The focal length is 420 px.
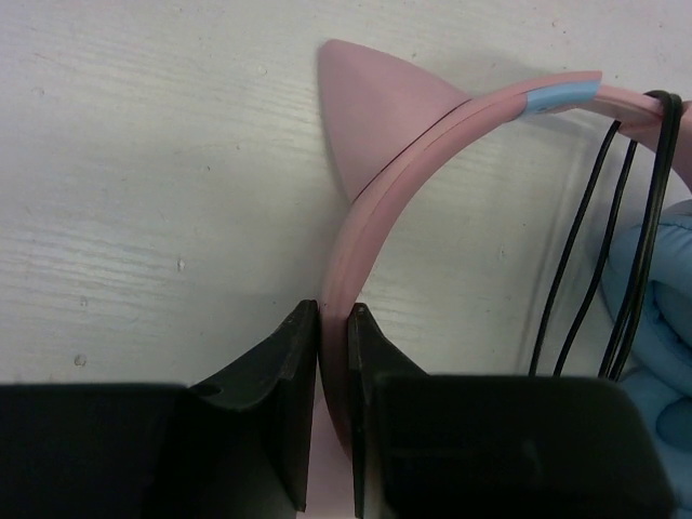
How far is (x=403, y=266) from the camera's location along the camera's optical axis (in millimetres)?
159

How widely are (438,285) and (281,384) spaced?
9.8 centimetres

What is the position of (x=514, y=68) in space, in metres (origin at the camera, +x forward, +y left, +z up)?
(0.152, -0.060, 0.071)

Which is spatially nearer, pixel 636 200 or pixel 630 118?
pixel 630 118

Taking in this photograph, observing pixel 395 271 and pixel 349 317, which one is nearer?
pixel 349 317

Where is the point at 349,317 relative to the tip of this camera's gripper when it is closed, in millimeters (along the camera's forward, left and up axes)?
(-21, -6, 1)

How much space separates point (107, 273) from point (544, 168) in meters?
0.162

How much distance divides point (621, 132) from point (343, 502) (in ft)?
0.577

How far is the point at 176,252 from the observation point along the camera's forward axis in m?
0.139

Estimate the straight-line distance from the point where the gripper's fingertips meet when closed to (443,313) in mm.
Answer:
47

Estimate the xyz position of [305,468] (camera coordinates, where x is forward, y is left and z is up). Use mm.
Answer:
(112, 12, -54)

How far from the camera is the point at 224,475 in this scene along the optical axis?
0.174 ft

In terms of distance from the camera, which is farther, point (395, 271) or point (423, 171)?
point (395, 271)

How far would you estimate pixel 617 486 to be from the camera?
0.029 meters

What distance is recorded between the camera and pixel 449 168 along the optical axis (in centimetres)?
15.4

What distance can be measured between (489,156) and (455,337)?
0.072 metres

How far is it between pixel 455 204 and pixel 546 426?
0.438 ft

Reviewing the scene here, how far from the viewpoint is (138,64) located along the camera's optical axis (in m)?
0.125

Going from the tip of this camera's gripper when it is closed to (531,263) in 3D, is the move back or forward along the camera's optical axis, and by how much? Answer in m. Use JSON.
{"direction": "forward", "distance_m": 0.022}

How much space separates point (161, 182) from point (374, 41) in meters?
0.083

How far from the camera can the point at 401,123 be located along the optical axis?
134 millimetres

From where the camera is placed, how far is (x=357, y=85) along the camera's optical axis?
0.446 feet

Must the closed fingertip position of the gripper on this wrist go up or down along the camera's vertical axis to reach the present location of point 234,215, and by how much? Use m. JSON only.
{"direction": "up", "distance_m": 0.033}

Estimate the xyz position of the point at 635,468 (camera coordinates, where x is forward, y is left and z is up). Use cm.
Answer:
(3.0, -2.0, -1.5)

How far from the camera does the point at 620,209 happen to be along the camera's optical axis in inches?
6.91
